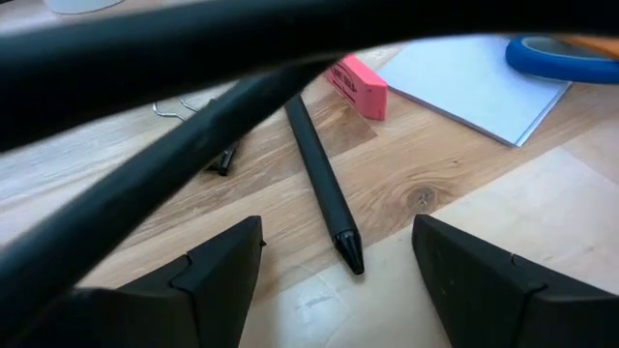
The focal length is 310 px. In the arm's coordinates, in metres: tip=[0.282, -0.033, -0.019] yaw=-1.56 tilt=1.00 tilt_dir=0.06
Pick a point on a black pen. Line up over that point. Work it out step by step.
Black pen: pixel (319, 179)
Where the gripper would land: (340, 232)
Offset right in the image ≈ -0.007 m
Offset up in the image ≈ 0.019 m
Image right, in the arm's axes = (cos(yaw), sin(yaw)) = (cos(-1.56), sin(-1.56)) = (0.011, -1.000)
Image up, in the arm's axes = (-sin(yaw), cos(yaw)) = (1.000, 0.011)
Move = offset right × image right + offset up × image up = -0.007 × (0.011, -1.000) + 0.019 × (1.000, 0.011) = (0.019, 0.007) m
Goal = tip + move = (0.282, -0.033) + (0.019, 0.007) = (0.301, -0.026) m
Length of the move = √(0.019² + 0.007²) = 0.02025 m
Already lined up (within 0.02 m)? 0.02025 ≥ 0.02, so no
